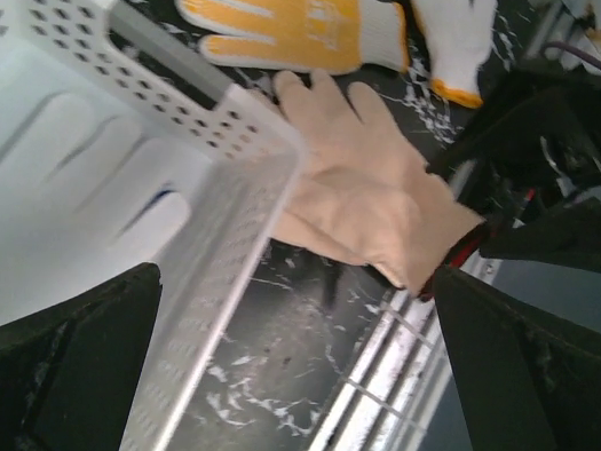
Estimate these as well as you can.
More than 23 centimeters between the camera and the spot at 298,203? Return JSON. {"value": true}
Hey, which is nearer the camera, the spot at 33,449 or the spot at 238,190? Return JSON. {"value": "spot at 33,449"}
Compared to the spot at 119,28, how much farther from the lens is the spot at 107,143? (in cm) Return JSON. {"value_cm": 4.4}
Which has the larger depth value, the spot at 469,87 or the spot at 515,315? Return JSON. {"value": "spot at 469,87"}
